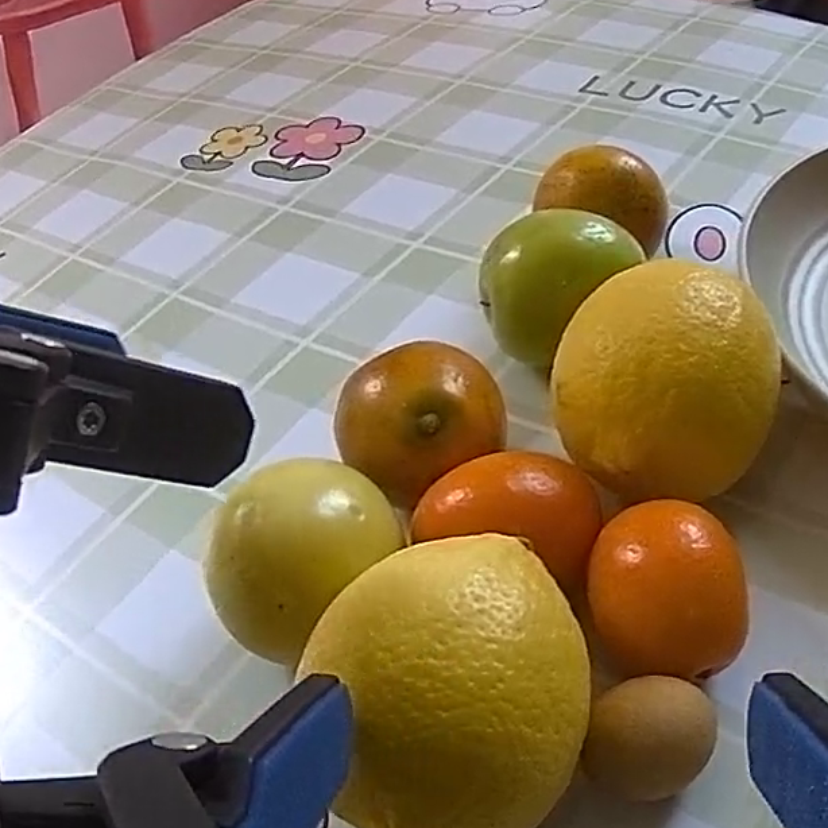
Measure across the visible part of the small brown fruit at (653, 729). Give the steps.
Actual span ≈ 2.5 cm
Edges: (637, 801), (665, 677)
Span in the image = √((665 - 637)² + (801 - 677)²) = 127 px
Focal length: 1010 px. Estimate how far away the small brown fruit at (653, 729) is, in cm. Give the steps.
Depth = focal length · actual span / span in the image = 1010 · 2.5 / 127 = 19.9 cm
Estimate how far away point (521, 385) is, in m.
0.288
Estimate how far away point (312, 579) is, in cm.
20.0
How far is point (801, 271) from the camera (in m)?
0.300
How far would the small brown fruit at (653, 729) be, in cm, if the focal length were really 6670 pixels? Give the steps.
Depth = focal length · actual span / span in the image = 6670 · 2.5 / 127 = 131.3 cm
